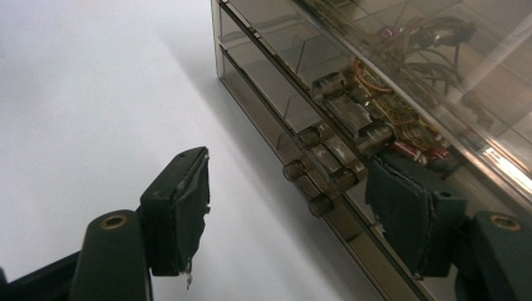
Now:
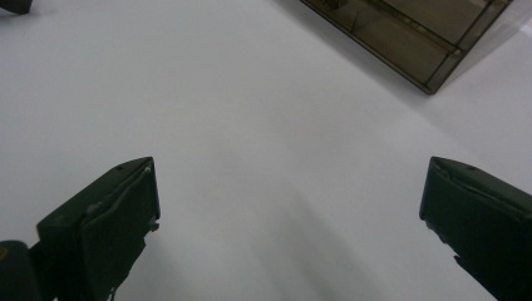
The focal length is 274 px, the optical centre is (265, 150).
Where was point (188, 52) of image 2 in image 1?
hidden
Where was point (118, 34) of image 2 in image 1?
[18, 217]
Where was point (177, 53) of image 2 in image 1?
hidden
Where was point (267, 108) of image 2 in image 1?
out of view
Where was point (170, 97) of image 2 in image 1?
out of view
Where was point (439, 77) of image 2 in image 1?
out of view
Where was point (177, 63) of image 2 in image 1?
hidden
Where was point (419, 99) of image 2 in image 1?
out of view
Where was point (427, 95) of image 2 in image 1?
out of view
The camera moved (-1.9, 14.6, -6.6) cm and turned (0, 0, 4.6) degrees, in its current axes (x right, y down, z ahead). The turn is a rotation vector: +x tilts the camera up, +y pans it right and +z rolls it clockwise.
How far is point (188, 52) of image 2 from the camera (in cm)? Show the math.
In image 1: hidden, so can't triangulate
Estimated depth ≈ 21.4 cm
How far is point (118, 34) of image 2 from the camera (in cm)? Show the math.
In image 1: (18, 217)
Lens distortion: small
Without the rotation = (18, 217) rotated by (0, 0, -4.6) degrees = (24, 237)
Disparity in y = 237 - 34 = 203 px
Pixels from centre = 237 - 150 = 87 px
Depth = (focal length · move down - pixels from centre · move ahead) / disparity = (274 · 14.6 - 87 · (-6.6)) / 203 = (4000.4 - (-574.2)) / 203 = 4574.6 / 203 = 22.5 cm
